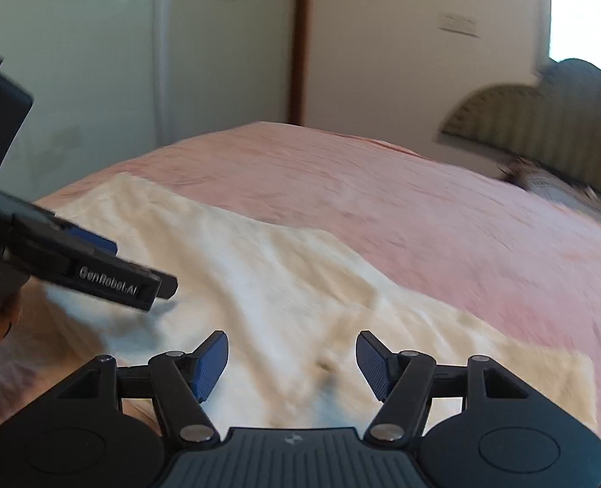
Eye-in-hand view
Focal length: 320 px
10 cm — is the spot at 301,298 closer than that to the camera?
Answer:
no
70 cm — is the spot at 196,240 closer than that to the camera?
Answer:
yes
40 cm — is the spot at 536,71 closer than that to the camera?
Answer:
no
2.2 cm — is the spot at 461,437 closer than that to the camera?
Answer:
no
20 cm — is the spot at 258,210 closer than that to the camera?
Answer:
no
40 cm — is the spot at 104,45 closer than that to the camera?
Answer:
no
